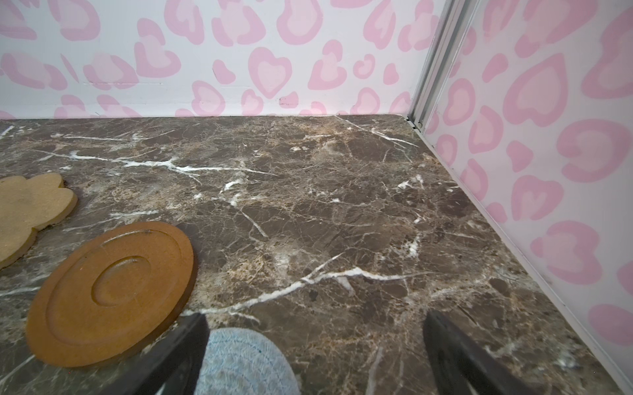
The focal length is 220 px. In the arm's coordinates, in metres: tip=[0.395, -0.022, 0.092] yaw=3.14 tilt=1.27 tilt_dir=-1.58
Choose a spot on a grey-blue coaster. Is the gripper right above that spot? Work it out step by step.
Grey-blue coaster: pixel (245, 364)
Going straight down, the gripper lands at: (308, 369)
Error right in the image: about -0.043 m
Error up in the image: about 0.002 m
Image right, in the arm's axes = (cos(yaw), sin(yaw)) = (cos(3.14), sin(3.14)) = (-1.000, 0.002)
Image up, in the arm's axes = (-sin(yaw), cos(yaw)) = (-0.002, -1.000)
Move = error right * image right + error up * image up = -0.043 * (-1.000, 0.002) + 0.002 * (-0.002, -1.000) = (0.043, -0.002) m
Target = tip + move = (0.395, -0.022) + (0.043, -0.002) = (0.438, -0.024) m
Distance to move = sqrt(0.043^2 + (-0.002)^2) = 0.043 m
Lined up (within 0.02 m)? 0.043 >= 0.02, so no
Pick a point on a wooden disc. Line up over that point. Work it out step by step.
Wooden disc: pixel (115, 294)
Going straight down, the gripper lands at: (308, 369)
Error right in the image: about -0.151 m
Error up in the image: about 0.044 m
Image right, in the arm's axes = (cos(yaw), sin(yaw)) = (cos(3.14), sin(3.14)) = (-1.000, 0.002)
Image up, in the arm's axes = (-sin(yaw), cos(yaw)) = (-0.002, -1.000)
Move = error right * image right + error up * image up = -0.151 * (-1.000, 0.002) + 0.044 * (-0.002, -1.000) = (0.151, -0.044) m
Target = tip + move = (0.395, -0.022) + (0.151, -0.044) = (0.546, -0.066) m
Distance to move = sqrt(0.151^2 + (-0.044)^2) = 0.157 m
Lined up already (within 0.02 m)? 0.157 >= 0.02, so no
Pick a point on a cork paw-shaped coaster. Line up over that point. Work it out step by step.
Cork paw-shaped coaster: pixel (53, 200)
Going straight down, the gripper lands at: (308, 369)
Error right in the image: about -0.268 m
Error up in the image: about 0.135 m
Image right, in the arm's axes = (cos(yaw), sin(yaw)) = (cos(3.14), sin(3.14)) = (-1.000, 0.002)
Image up, in the arm's axes = (-sin(yaw), cos(yaw)) = (-0.002, -1.000)
Move = error right * image right + error up * image up = -0.268 * (-1.000, 0.002) + 0.135 * (-0.002, -1.000) = (0.268, -0.136) m
Target = tip + move = (0.395, -0.022) + (0.268, -0.136) = (0.663, -0.158) m
Distance to move = sqrt(0.268^2 + (-0.136)^2) = 0.301 m
Lined up already (within 0.02 m)? 0.301 >= 0.02, so no
